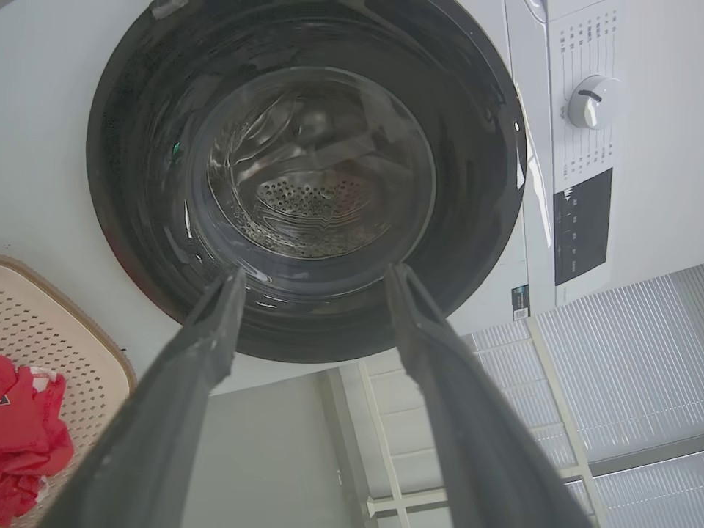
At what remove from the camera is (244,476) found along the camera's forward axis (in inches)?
37.51

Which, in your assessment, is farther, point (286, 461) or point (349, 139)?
point (286, 461)

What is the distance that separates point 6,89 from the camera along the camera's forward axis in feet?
1.129

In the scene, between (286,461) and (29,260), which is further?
(286,461)

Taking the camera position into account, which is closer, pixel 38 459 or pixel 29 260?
pixel 38 459

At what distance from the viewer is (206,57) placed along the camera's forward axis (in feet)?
1.099

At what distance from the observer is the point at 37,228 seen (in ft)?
1.428

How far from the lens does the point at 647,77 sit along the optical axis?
1.406 ft

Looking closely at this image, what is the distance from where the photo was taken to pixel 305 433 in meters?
1.442

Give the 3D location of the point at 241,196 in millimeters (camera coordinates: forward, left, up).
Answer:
(494, 157, 95)

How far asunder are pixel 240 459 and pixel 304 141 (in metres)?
0.889

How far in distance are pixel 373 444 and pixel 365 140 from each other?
1653 millimetres

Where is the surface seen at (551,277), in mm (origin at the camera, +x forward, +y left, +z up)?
(553, -292, -20)

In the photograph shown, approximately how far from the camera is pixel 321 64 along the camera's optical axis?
0.368 metres

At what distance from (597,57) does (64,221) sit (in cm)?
67.2

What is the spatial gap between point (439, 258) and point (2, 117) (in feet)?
1.797

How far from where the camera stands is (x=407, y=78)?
37.0 centimetres

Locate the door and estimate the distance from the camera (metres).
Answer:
(309,45), 0.347 metres
